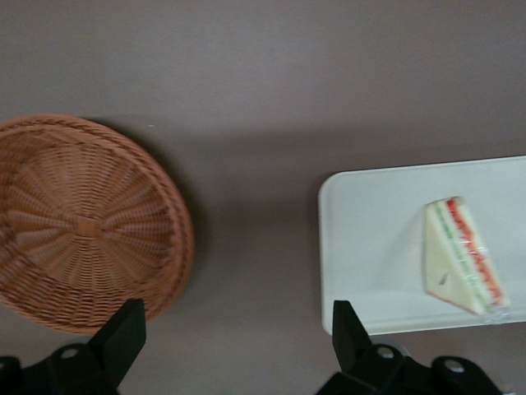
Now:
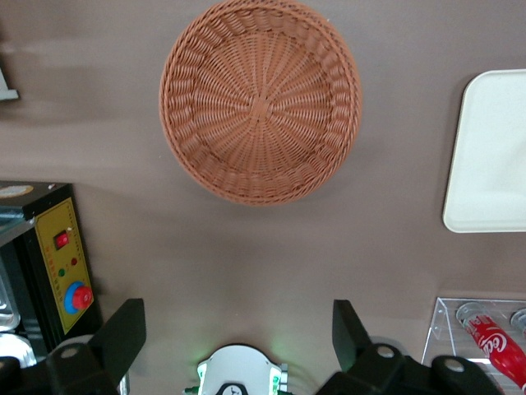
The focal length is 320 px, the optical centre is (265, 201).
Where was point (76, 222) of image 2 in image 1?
out of view
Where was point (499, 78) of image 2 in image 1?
[354, 178]
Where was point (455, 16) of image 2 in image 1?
[292, 116]
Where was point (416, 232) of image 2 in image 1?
[299, 337]
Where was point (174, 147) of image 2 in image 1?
out of view
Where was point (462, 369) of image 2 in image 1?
on the gripper
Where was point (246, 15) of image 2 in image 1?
[36, 136]
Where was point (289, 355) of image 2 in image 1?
out of view
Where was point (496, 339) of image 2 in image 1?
out of view
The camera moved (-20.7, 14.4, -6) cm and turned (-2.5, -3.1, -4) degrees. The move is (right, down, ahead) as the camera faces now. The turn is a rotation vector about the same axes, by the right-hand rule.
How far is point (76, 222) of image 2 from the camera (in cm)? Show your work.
In image 1: out of view, so can't triangulate
Depth by eye ≈ 58.8 cm
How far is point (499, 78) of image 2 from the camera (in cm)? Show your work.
In image 1: (354, 178)
Lens distortion: small
With the camera's turn undone = (354, 178) rotated by (2.5, 3.1, 4) degrees = (375, 170)
Disparity in x = 375 - 499 = -124 px
Pixels from centre = 375 - 265 = 110 px
Depth = (focal length * move right - pixels from centre * move ahead) / disparity = (320 * (-20.7) - 110 * (-6)) / (-124) = (-6624 - (-660)) / (-124) = -5964 / (-124) = 48.1 cm
